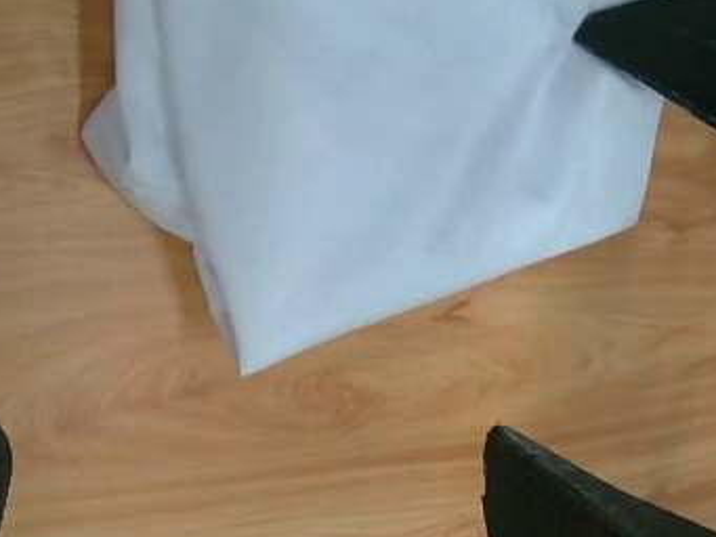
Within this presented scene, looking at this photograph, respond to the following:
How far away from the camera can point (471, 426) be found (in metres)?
0.433

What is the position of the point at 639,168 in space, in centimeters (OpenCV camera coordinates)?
(12.6, -4.4, 39.6)

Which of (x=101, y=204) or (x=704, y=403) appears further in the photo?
(x=704, y=403)

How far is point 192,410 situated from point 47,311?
0.077m

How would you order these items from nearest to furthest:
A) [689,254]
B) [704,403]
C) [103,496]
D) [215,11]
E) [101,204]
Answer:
[215,11] < [101,204] < [103,496] < [689,254] < [704,403]

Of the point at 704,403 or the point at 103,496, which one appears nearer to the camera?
the point at 103,496

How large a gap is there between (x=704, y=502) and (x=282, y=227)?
434 millimetres

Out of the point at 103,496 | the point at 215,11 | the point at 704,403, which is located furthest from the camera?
the point at 704,403

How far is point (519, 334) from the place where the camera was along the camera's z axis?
436 millimetres

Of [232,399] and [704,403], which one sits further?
[704,403]

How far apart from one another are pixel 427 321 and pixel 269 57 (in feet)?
0.535

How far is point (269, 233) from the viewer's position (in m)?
0.293

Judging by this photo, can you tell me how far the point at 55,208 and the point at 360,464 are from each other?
7.69 inches

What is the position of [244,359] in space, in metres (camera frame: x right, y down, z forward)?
(-0.042, 0.034, 0.301)

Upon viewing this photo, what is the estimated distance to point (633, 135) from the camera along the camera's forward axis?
38.6 cm

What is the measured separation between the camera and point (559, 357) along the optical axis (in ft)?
1.505

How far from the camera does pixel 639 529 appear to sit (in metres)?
0.097

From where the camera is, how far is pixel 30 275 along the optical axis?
28.1 centimetres

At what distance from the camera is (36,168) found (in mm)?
274

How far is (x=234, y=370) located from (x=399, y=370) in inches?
3.53

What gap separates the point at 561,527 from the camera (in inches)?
4.39

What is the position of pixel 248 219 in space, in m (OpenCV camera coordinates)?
(-0.039, -0.017, 0.287)

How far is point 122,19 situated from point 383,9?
0.095 m
